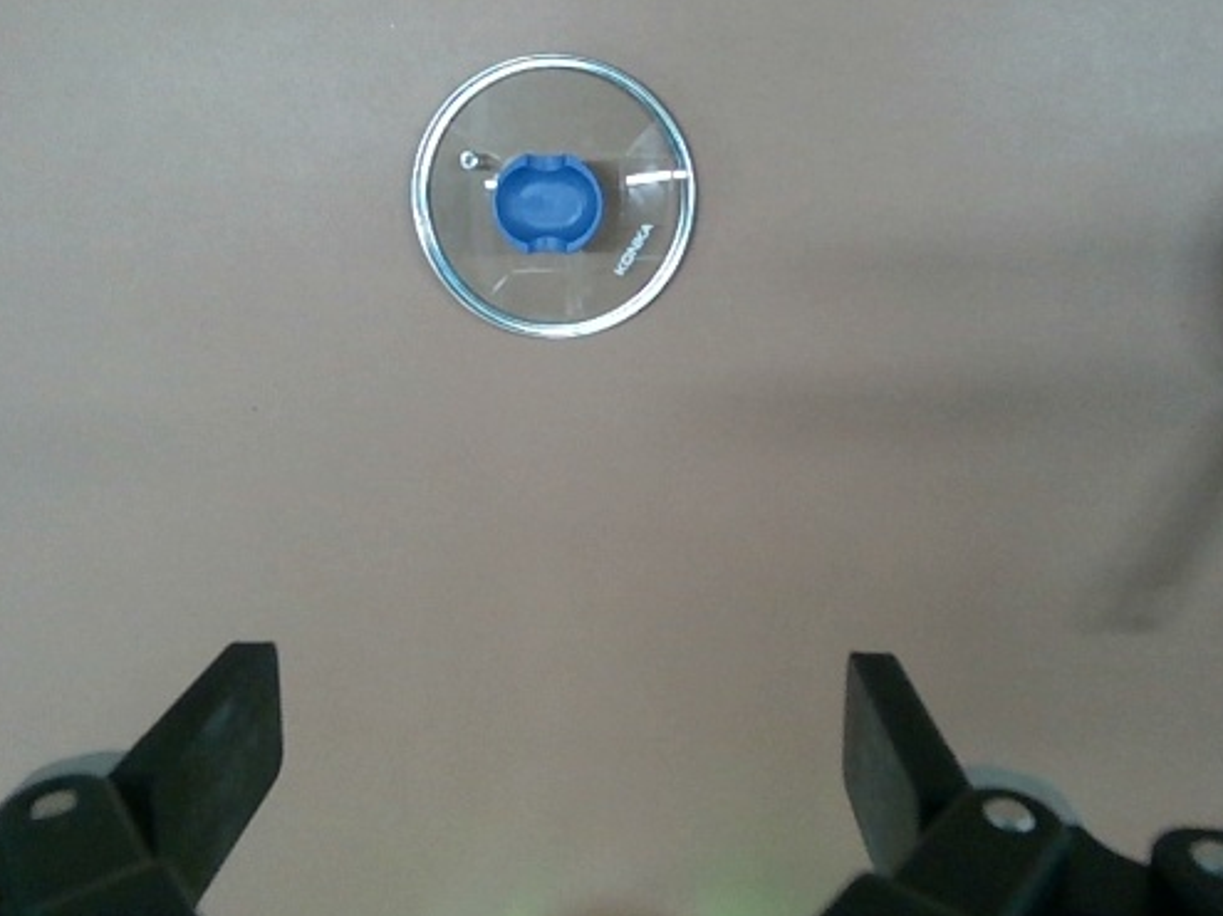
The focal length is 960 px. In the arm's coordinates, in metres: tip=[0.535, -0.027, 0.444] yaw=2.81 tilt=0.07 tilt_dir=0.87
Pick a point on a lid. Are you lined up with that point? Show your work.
Lid: at (553, 172)
Going straight down, the gripper lands at: (627, 331)
Gap right in the picture ≈ -0.039 m
Gap up in the picture ≈ 0.100 m
Picture right, in the arm's axes = (cos(yaw), sin(yaw)) = (cos(2.81), sin(2.81)) = (-0.946, 0.326)
Picture up, in the arm's axes = (-sin(yaw), cos(yaw)) = (-0.326, -0.946)
Move = gap right × picture right + gap up × picture up = -0.039 × (-0.946, 0.326) + 0.100 × (-0.326, -0.946) = (0.004, -0.107) m
Target = tip + move = (0.535, -0.027) + (0.004, -0.107) = (0.539, -0.134) m
Length of the move = √(0.004² + (-0.107)²) = 0.107 m
Lined up (within 0.02 m)? 0.107 ≥ 0.02, so no
